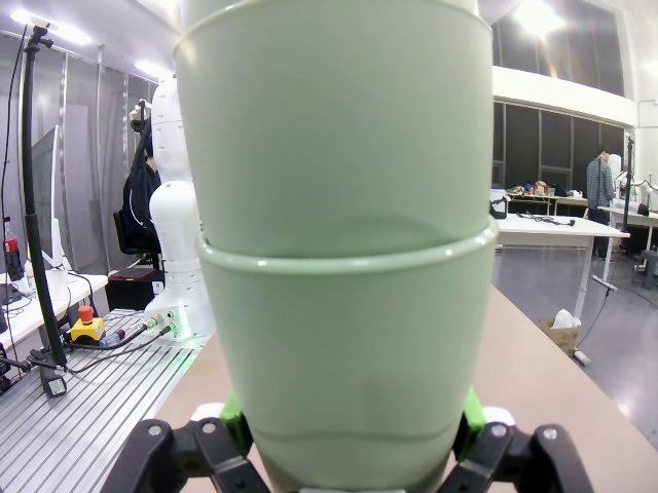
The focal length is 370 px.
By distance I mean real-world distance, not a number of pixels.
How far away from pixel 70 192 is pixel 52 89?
3.814ft

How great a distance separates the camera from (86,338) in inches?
31.91

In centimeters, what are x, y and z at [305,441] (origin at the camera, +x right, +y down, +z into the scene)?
(-0.6, 4.6, 8.3)

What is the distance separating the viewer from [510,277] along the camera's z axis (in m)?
3.922

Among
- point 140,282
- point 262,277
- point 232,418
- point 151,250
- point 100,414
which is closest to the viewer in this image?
point 262,277

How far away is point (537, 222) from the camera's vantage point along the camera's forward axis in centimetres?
202.7

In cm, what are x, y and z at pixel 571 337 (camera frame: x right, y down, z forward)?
(168.7, 56.1, 213.1)

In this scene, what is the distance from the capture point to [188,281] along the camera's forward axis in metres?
0.886

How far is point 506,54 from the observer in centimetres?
492.1

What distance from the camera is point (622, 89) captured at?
4.135m

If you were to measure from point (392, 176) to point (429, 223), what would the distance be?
11mm

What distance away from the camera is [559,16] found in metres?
3.874

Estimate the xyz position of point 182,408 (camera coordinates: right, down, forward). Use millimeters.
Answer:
(-188, 194, 417)

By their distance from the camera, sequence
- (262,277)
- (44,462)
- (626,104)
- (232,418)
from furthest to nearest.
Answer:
1. (626,104)
2. (44,462)
3. (232,418)
4. (262,277)

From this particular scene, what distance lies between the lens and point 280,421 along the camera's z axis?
83 millimetres

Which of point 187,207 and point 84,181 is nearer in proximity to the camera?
point 187,207

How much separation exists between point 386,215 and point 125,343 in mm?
958

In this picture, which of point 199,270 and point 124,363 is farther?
point 199,270

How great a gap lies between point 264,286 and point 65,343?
3.357ft

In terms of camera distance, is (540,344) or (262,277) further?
(540,344)

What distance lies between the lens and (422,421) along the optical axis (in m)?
0.080

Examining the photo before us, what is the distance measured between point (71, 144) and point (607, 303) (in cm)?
589.4

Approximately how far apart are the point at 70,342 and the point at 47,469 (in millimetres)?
486
